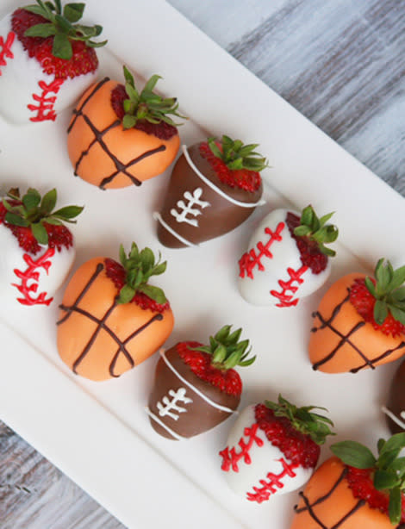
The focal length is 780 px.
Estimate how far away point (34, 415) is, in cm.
28.3
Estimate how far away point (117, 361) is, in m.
0.276
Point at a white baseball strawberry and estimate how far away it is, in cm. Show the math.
Pixel: (273, 449)
Edge pixels: (229, 486), (324, 408)
Apparent size = √((324 − 229)² + (486 − 408)²) = 123 px
True size ≈ 4.3 cm
Depth = focal length × true size ÷ apparent size = 780 × 4.3 ÷ 123 = 27.3 cm
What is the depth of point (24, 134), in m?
0.286
